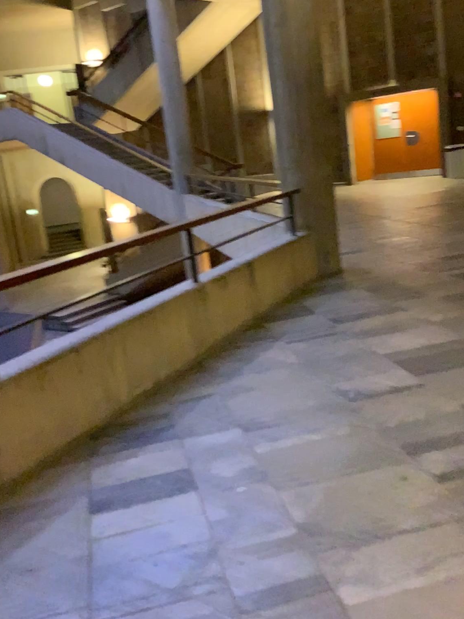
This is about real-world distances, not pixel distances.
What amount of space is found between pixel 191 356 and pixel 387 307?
1541 mm

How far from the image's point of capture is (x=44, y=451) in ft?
10.7

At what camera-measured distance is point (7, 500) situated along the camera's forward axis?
2.88m

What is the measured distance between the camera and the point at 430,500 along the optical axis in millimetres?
2470

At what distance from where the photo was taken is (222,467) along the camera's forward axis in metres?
2.92

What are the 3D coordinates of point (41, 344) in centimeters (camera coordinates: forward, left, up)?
(336, 98, -18)

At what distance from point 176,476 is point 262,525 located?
1.85 ft

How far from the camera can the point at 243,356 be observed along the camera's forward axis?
4.29 metres

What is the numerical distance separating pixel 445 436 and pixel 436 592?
103cm

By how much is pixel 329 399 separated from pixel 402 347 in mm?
856

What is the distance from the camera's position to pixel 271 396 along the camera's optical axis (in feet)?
11.8

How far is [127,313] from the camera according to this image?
3.90 meters

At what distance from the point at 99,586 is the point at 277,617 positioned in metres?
0.62

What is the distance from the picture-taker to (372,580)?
2.09 metres

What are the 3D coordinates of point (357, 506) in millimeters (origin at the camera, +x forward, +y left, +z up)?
(2488, -468, -738)

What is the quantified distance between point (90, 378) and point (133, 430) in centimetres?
41

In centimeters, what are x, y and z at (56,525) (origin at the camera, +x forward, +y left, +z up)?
(263, 69, -85)

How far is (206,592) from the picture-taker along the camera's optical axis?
2134 mm
